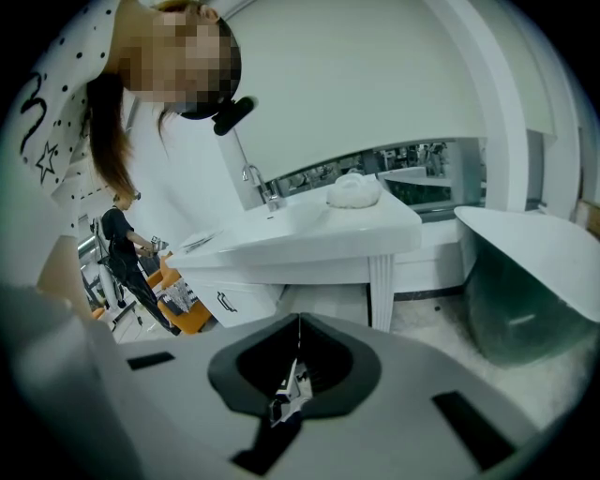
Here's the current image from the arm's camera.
### distance the spot at (280, 144) and the tap at (266, 192)
A: 163 cm B: 76 cm C: 35 cm D: 350 cm
C: 35 cm

### distance the spot at (236, 282) and the spot at (217, 216)
A: 40 cm B: 74 cm
B: 74 cm

### distance the spot at (184, 259) and the spot at (188, 158)
A: 42 cm B: 85 cm
B: 85 cm

